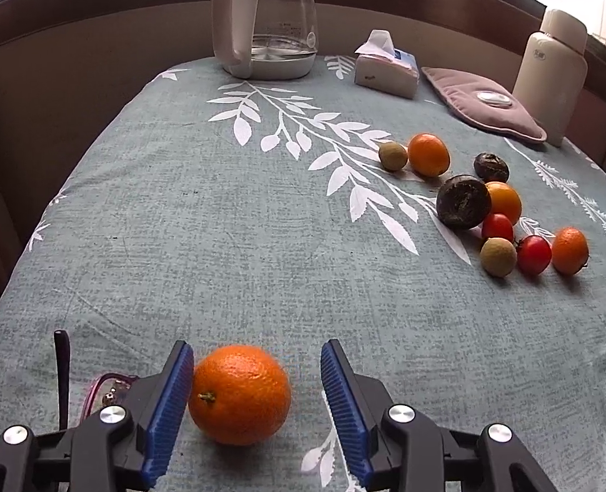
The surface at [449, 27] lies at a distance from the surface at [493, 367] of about 71.0 cm.
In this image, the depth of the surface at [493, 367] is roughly 15.7 cm.
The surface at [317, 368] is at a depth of 14.8 cm.
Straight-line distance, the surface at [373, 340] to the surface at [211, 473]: 9.7 cm.
